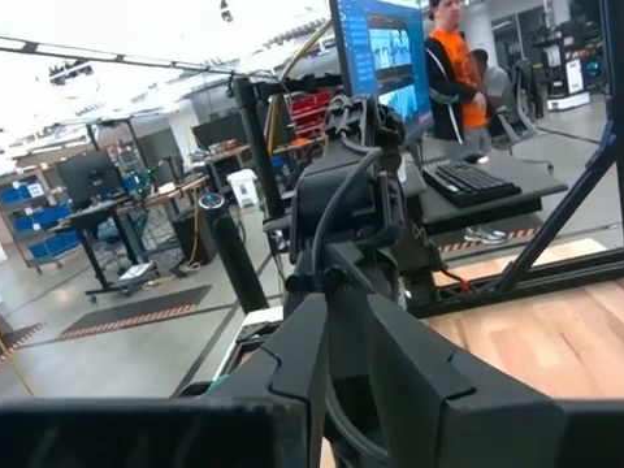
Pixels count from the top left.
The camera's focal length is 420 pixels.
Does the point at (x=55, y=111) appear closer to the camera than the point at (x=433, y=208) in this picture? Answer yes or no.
no
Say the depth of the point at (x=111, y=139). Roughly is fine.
5.5 meters
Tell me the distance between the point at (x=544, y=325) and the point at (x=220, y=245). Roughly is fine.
1.6 meters
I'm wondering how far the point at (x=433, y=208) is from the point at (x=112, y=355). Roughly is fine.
2.8 meters
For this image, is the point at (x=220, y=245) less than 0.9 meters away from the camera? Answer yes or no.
no
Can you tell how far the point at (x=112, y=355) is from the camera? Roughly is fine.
3.1 meters
